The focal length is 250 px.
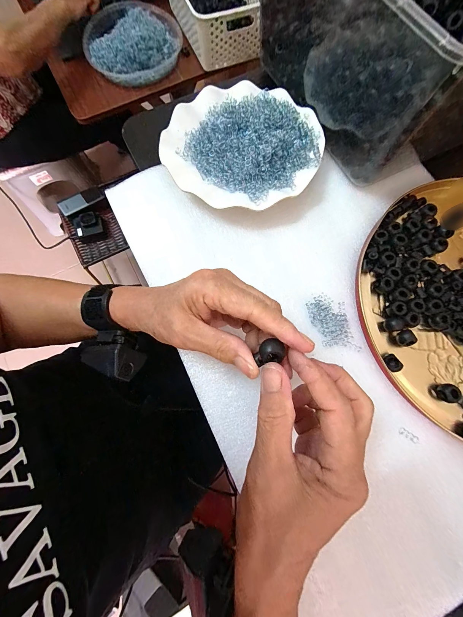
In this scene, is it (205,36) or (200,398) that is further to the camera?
(205,36)

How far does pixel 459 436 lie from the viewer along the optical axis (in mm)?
236

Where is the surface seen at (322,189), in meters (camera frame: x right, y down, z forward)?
(0.112, -0.148, 0.308)

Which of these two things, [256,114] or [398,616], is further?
[256,114]

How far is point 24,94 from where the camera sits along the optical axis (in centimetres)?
68.7

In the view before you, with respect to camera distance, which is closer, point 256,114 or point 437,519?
point 437,519

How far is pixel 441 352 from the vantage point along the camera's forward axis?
25.6 cm

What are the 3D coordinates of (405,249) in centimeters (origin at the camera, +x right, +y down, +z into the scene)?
(19.0, -6.5, 27.3)

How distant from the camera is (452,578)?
0.21 meters

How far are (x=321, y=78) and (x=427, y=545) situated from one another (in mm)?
472

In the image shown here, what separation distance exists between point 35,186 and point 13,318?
0.88 metres

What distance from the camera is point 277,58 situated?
0.32 m

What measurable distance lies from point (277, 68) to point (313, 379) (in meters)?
0.40

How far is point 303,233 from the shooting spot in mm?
293

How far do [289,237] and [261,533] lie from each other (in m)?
0.26

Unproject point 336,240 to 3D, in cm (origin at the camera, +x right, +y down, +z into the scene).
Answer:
(12.2, -8.0, 29.2)

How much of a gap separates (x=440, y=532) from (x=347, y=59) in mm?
442

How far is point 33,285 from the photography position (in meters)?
0.27

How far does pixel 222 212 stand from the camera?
28.9cm

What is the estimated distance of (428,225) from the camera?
28.1 centimetres

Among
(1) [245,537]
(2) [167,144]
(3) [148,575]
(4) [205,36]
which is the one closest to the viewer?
(1) [245,537]

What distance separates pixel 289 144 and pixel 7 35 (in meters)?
0.65

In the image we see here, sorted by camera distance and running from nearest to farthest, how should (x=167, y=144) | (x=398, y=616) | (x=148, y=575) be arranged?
1. (x=398, y=616)
2. (x=167, y=144)
3. (x=148, y=575)
